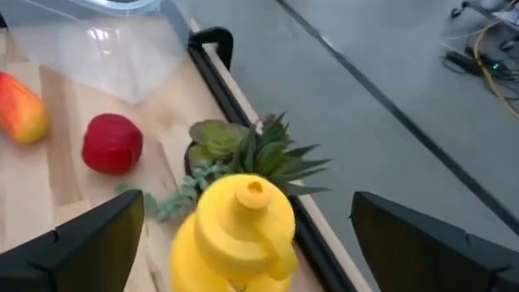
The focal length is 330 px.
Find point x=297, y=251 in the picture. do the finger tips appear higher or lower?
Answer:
higher
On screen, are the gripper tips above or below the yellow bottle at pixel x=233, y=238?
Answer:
above
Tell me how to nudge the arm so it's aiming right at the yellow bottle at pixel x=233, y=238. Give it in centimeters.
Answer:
left by 0.4, then down by 3.1
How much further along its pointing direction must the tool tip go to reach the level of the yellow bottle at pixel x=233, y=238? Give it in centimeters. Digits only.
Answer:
2.4
